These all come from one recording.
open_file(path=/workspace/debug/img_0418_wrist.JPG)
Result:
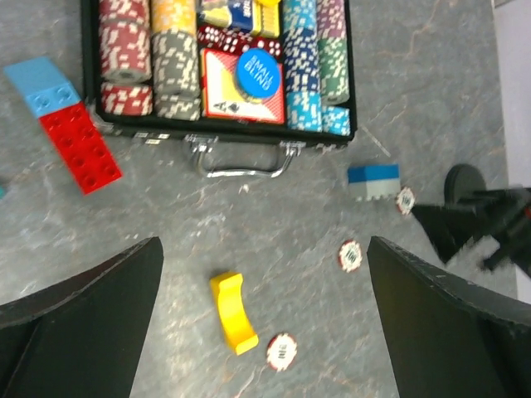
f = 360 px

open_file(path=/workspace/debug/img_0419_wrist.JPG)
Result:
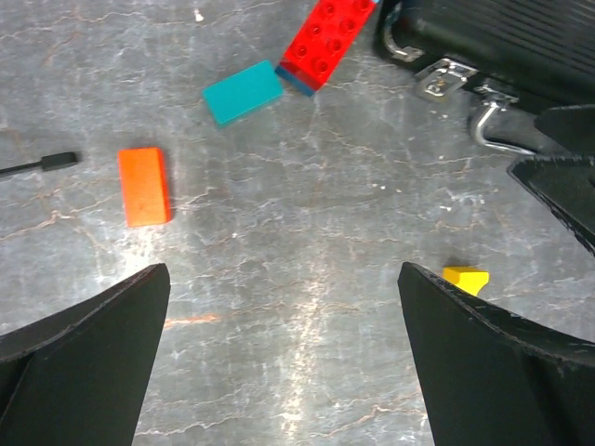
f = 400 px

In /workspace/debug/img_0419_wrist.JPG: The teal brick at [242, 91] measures 1.0 inches across.
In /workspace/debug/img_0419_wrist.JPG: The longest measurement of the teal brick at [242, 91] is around 2.0 inches.
